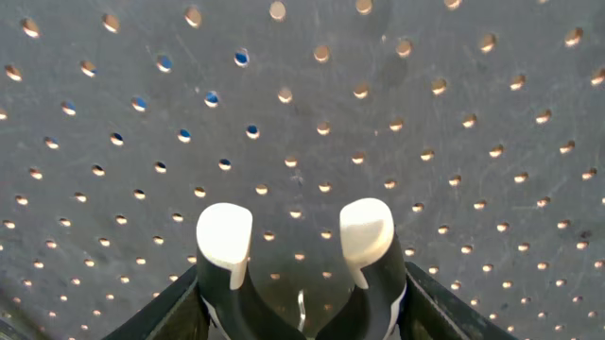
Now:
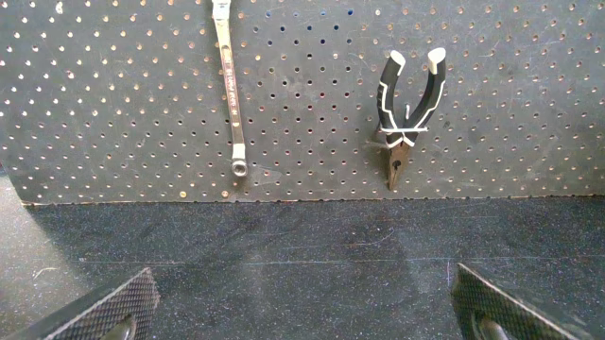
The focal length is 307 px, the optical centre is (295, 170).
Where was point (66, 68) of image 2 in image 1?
out of view
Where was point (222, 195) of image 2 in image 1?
out of view
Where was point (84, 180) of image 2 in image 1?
out of view
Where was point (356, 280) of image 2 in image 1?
out of view
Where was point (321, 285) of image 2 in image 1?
out of view
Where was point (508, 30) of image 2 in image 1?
[591, 158]
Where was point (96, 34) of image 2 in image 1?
out of view
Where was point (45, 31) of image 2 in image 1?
out of view
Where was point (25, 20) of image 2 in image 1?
out of view
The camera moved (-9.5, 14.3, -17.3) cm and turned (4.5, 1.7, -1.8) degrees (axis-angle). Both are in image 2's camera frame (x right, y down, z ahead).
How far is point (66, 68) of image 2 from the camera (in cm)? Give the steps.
In image 1: out of view, so can't triangulate
Depth ≈ 31.0 cm
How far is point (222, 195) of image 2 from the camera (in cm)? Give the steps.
In image 1: out of view, so can't triangulate
Depth ≈ 37.6 cm
